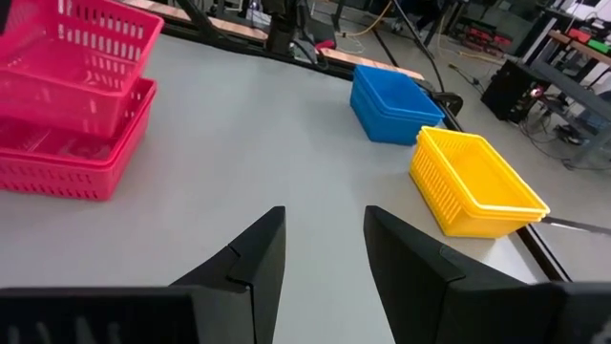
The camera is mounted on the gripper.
Guess how far the spot at x=308, y=158 is from the lens. Report lengths in inches. ~16.9 in.
So how far is the spot at x=308, y=158 from the spot at x=335, y=232, in inches? ~4.9 in.
Hey, which is nearer the camera, the spot at x=90, y=22 or the spot at x=439, y=289? The spot at x=439, y=289.
Depth of the spot at x=457, y=75 from the viewer, in inches? ~149.3 in.
Estimate depth: the spot at x=91, y=24. Report lengths in inches. ~13.4 in.
